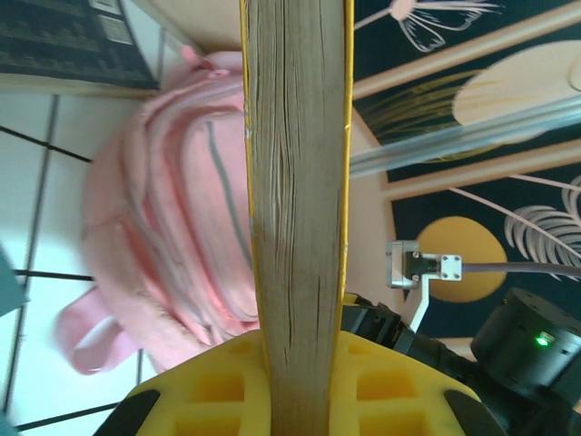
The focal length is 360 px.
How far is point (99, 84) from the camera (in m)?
0.308
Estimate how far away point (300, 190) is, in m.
0.064
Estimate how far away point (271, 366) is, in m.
0.071
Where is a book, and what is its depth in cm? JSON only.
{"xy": [297, 43], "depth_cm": 6.0}
